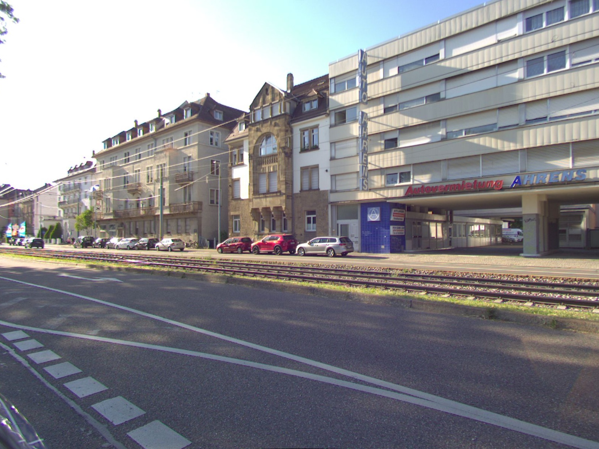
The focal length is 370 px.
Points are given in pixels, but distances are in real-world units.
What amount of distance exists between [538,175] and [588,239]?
18.7m

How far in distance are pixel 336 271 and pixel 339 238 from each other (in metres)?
10.3

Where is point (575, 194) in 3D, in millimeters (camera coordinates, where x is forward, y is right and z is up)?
(24441, 18141, 1930)

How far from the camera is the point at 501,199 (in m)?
28.0

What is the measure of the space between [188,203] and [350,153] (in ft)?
81.1

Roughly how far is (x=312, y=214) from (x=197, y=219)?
15720 mm

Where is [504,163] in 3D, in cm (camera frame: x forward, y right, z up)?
(2343, 1292, 376)

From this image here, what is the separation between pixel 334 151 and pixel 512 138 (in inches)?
541

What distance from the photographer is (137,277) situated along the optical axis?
12.4m

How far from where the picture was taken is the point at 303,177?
3452 cm

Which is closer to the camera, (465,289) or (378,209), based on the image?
(465,289)

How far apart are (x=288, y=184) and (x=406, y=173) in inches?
448

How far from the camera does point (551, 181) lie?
2158 centimetres

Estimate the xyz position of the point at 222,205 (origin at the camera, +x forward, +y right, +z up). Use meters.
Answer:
(48.43, -10.03, 2.33)

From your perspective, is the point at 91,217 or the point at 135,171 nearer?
the point at 135,171

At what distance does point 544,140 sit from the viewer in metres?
21.8

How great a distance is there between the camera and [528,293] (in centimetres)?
893

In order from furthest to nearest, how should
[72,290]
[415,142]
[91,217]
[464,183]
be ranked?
[91,217] > [415,142] > [464,183] > [72,290]

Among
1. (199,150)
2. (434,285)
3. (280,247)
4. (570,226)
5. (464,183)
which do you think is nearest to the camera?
(434,285)

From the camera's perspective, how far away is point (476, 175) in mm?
24510

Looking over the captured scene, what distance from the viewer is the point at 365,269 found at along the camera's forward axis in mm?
16238

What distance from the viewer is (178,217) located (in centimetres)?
4846

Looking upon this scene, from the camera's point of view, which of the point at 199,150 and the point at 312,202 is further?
the point at 199,150
